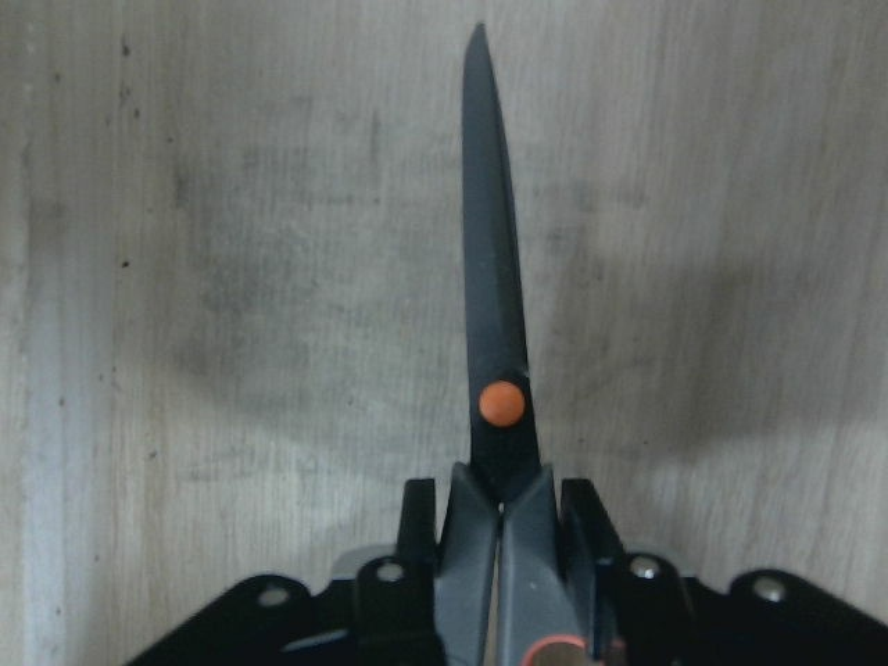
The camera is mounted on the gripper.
Operator: How far left/right, up/down and in/out from the fingertips is the scissors in mm? Reply in plain English.
Robot: In gripper coordinates, the offset from the fingertips to the scissors is 5 mm right, 11 mm up and 19 mm back.
